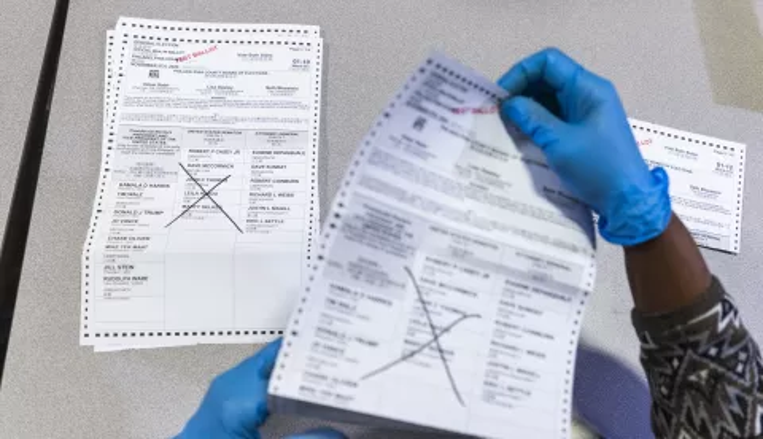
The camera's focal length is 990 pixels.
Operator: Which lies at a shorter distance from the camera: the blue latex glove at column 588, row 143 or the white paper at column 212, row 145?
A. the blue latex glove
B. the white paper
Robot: A
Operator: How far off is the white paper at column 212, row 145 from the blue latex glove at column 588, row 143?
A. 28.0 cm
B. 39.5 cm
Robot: B
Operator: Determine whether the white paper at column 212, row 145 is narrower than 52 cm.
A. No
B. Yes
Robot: B
